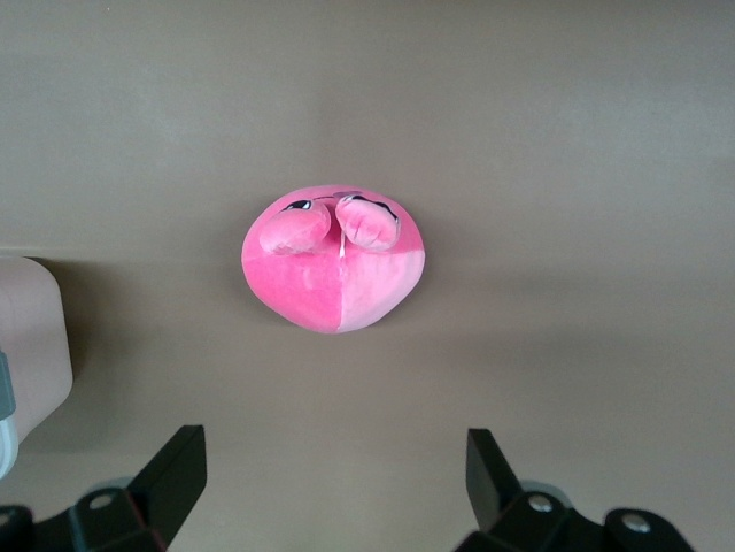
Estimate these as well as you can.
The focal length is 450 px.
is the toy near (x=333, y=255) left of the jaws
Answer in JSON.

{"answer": true}

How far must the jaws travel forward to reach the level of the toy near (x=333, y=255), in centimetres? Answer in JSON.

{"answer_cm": 23.2}

